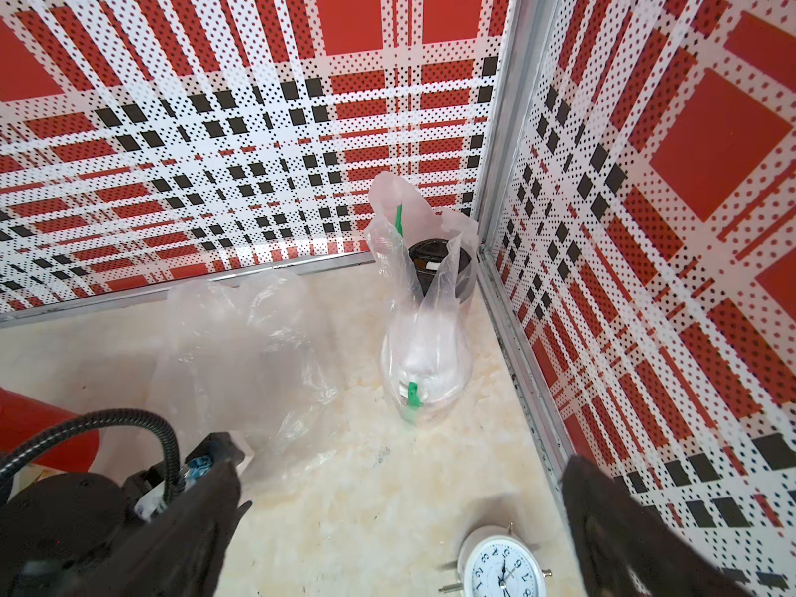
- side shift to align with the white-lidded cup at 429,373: Right: 28 mm.
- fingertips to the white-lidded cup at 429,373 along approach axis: 164 mm.
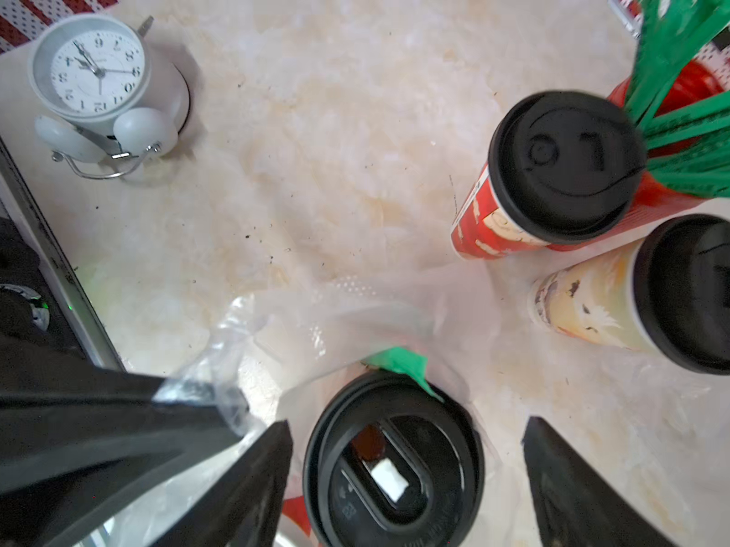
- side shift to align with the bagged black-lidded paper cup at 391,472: Left: 5 mm.
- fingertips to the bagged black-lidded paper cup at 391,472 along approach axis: 25 mm.
